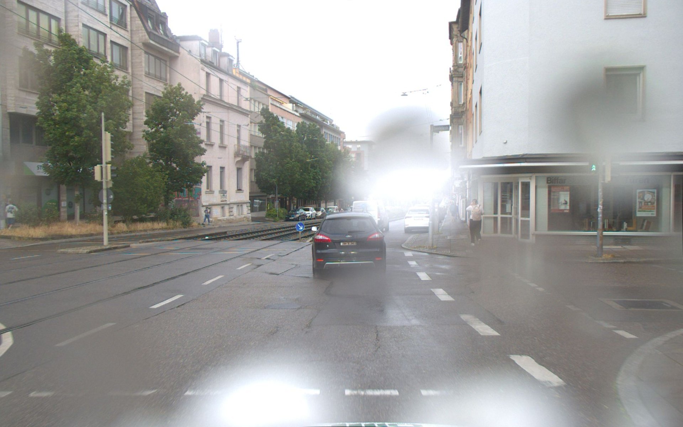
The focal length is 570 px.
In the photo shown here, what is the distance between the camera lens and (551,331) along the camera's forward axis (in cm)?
752

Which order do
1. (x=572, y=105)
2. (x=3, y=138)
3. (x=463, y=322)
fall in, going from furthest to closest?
(x=3, y=138)
(x=572, y=105)
(x=463, y=322)

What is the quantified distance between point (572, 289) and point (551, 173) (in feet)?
29.2

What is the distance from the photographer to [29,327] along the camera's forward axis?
25.4ft

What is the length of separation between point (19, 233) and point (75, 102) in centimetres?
739

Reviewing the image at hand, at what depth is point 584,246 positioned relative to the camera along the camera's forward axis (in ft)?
63.5

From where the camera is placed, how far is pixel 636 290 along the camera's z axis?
36.4ft

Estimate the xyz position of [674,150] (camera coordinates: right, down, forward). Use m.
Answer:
(10.77, -1.87, 18.86)

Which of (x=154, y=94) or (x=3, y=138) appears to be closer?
(x=3, y=138)

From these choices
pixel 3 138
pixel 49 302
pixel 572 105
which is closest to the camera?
pixel 49 302

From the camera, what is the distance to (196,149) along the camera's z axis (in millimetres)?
43581

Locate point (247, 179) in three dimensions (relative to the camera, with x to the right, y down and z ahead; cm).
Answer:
(-1080, -309, 6193)

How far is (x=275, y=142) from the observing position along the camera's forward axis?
226ft

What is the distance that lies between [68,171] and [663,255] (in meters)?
30.1

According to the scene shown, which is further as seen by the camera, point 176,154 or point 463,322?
point 176,154

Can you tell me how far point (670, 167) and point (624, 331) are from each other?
1369cm

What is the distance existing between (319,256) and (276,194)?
58.4m

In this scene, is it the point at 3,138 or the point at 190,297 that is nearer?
the point at 190,297

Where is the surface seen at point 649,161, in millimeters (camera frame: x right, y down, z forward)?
(9516, -1460, 18110)

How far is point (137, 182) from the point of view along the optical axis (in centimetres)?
3725

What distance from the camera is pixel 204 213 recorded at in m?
51.5

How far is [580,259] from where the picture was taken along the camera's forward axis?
16.9 m

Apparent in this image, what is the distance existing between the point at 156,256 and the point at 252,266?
15.7 ft
